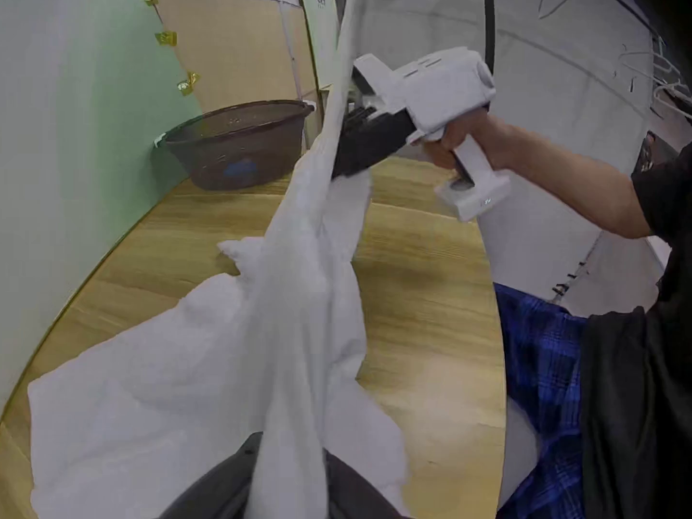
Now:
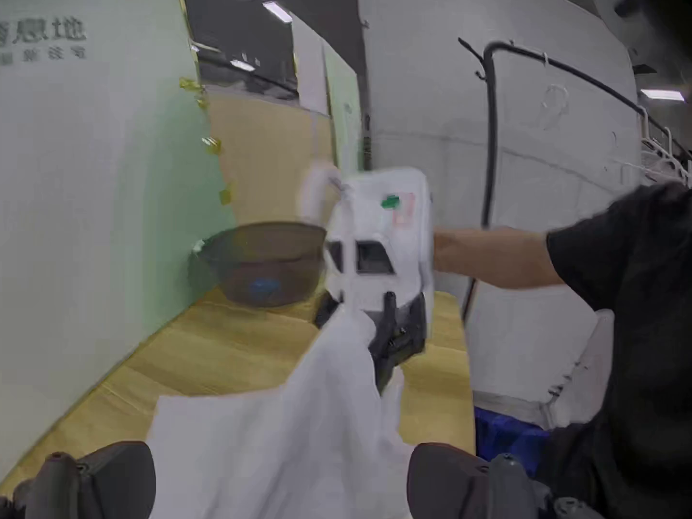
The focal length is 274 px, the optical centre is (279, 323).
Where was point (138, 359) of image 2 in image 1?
[107, 269]
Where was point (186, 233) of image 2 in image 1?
[144, 129]
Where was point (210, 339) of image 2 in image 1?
[182, 230]
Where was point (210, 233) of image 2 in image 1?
[172, 124]
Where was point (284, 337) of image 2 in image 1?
[263, 214]
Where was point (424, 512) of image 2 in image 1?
on the gripper
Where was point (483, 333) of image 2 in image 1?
[486, 221]
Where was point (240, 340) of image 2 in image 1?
[216, 226]
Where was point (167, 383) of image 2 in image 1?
[138, 286]
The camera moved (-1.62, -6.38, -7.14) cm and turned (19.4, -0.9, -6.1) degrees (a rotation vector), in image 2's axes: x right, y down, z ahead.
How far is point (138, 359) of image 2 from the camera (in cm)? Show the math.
In image 1: (107, 269)
Lens distortion: too large to triangulate
Depth ≈ 59.2 cm
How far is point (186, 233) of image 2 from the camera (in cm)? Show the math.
In image 1: (144, 129)
Lens distortion: too large to triangulate
Depth ≈ 73.7 cm
